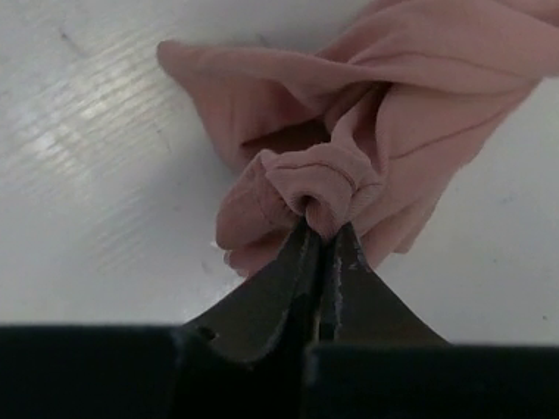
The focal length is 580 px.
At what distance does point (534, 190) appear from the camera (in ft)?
1.005

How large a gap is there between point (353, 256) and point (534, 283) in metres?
0.246

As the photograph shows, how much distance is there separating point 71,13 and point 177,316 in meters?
0.148

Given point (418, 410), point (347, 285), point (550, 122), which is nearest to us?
point (418, 410)

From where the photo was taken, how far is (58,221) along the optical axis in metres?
0.276

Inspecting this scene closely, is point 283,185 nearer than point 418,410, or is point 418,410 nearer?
point 418,410

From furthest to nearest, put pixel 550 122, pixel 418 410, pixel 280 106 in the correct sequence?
pixel 550 122, pixel 280 106, pixel 418 410

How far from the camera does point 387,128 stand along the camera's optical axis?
0.185m

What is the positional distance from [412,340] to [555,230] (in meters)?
0.276

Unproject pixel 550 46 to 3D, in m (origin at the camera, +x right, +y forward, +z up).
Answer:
(0.099, 0.196, 0.059)

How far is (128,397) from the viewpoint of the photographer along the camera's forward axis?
0.111 feet

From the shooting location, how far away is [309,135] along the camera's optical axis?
22.6 cm

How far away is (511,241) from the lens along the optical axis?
1.022ft

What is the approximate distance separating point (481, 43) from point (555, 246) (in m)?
0.176

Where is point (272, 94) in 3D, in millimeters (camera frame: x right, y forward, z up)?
(-2, 219, 44)

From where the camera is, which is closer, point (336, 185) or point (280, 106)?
point (336, 185)

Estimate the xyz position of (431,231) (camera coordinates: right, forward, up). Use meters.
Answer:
(0.082, 0.303, -0.012)

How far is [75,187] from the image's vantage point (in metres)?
0.274

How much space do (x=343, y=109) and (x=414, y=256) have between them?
12.6cm

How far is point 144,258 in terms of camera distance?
28.5 centimetres

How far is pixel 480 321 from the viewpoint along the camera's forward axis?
0.320 metres

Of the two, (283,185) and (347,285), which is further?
(283,185)

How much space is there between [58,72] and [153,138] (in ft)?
0.162
